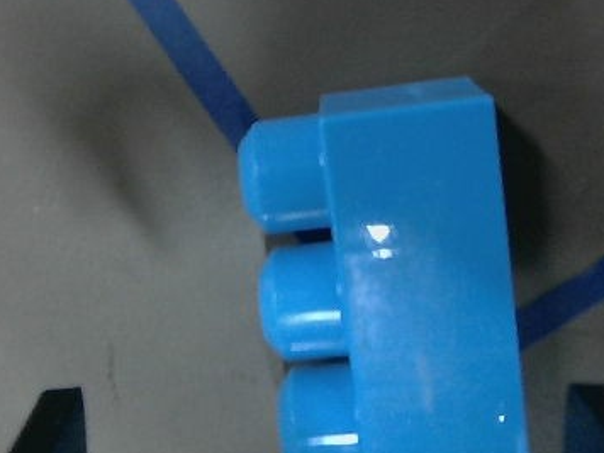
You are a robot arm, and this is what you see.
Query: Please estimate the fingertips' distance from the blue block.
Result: ~2.5 cm.
